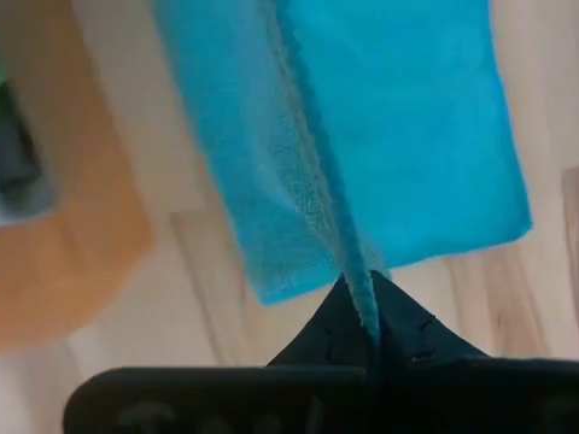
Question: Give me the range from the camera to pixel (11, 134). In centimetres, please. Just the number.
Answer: 13.1

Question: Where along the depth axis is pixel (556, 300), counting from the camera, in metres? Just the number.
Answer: 0.199

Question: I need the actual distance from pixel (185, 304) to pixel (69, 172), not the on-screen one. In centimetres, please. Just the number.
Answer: 8.8

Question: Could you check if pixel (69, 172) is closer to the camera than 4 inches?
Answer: Nope.

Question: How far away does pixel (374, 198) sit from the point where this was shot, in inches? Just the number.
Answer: 7.5

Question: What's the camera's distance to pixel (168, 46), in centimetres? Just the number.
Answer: 18.5

